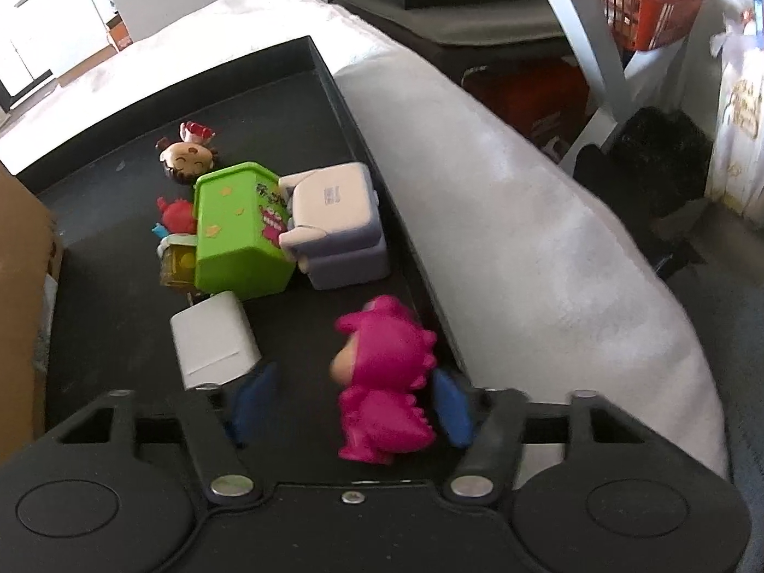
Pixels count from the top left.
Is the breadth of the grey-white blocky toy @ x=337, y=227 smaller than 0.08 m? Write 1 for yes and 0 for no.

1

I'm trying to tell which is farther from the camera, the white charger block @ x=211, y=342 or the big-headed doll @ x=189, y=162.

The big-headed doll

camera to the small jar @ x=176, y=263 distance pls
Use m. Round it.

Approximately 0.19 m

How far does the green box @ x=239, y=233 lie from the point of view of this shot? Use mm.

Approximately 163 mm

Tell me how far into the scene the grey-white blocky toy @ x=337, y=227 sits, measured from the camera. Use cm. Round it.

Approximately 16 cm

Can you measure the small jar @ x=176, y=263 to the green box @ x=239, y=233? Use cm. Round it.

Approximately 5 cm

